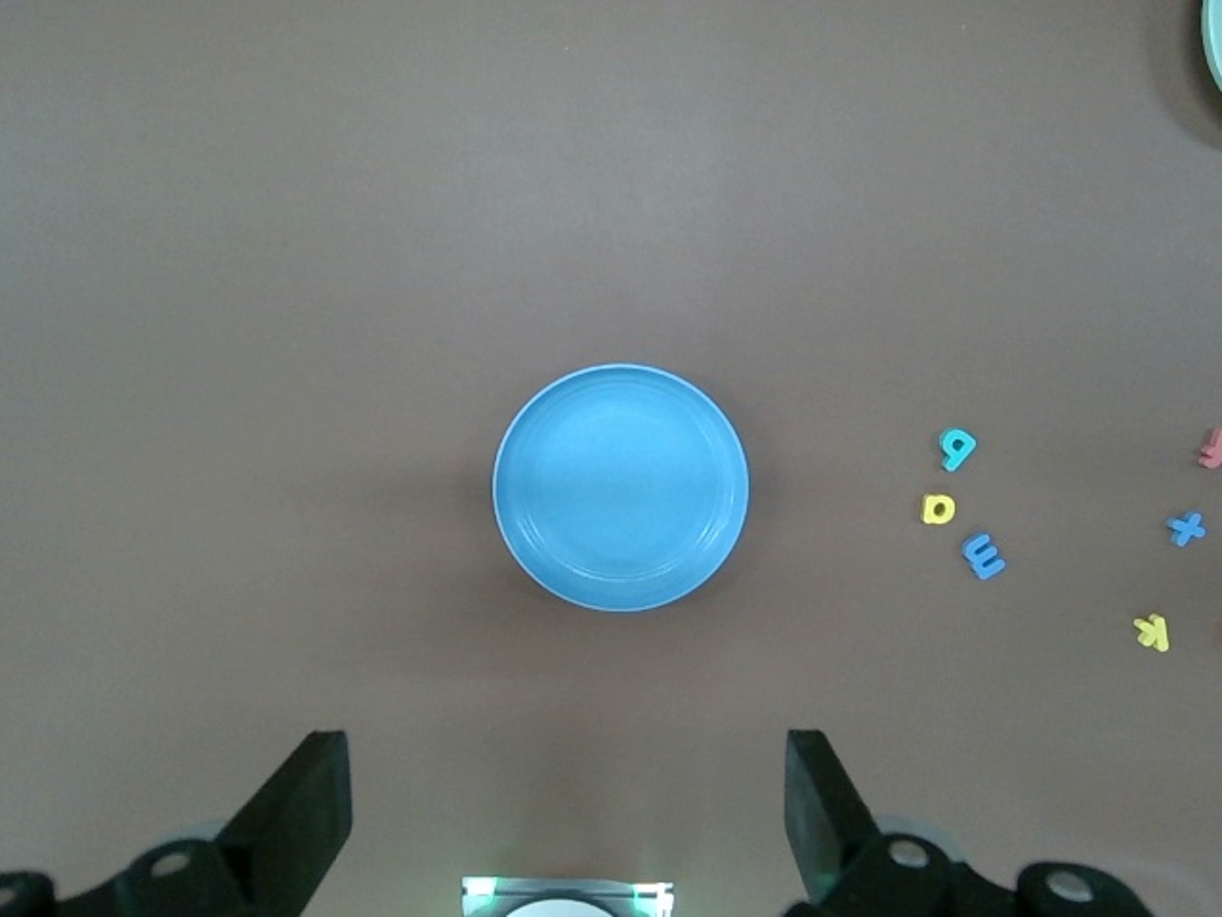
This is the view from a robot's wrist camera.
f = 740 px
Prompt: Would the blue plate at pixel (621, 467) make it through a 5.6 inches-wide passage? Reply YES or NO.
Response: NO.

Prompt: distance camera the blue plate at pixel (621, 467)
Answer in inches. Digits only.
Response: 23.2

